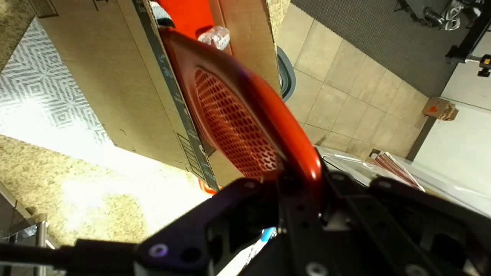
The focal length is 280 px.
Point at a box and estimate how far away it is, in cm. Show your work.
Position in the image: (440, 109)
Edges: (437, 118), (443, 99)
Size in pixels = sqrt((443 - 437)**2 + (118 - 99)**2) = 20 px
Actual size ~ 22.1 cm
Depth = focal length * actual size / size in pixels = 280 * 22.1 / 20 = 309.4 cm
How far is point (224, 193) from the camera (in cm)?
11.6
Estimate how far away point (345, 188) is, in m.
0.121
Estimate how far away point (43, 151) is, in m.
0.591
